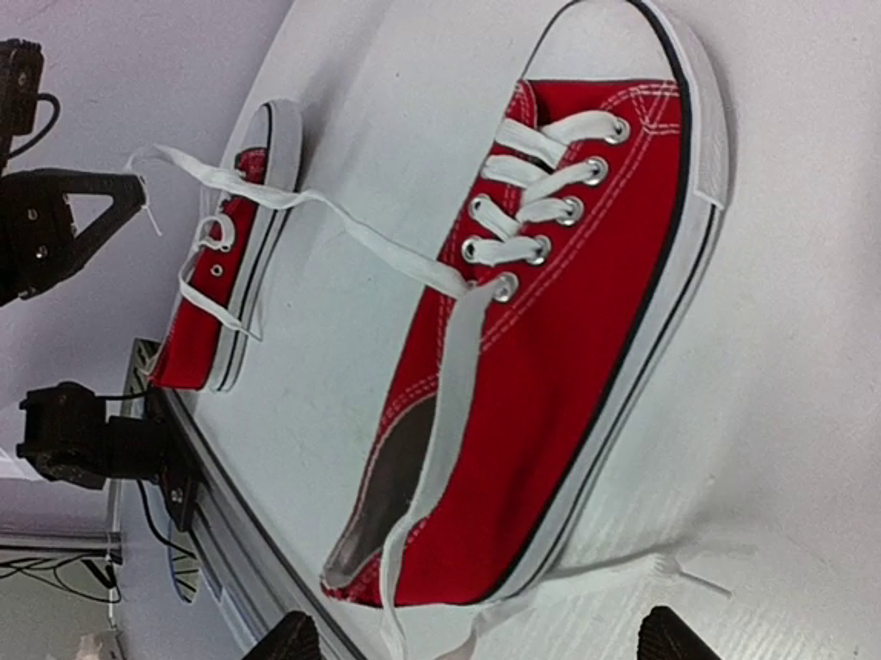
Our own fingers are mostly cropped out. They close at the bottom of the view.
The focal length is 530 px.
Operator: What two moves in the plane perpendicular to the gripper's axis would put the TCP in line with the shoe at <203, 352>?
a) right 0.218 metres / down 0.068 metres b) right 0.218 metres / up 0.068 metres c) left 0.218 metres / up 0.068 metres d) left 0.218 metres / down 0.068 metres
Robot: d
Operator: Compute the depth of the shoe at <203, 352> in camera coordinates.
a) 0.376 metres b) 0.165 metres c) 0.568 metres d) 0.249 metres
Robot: a
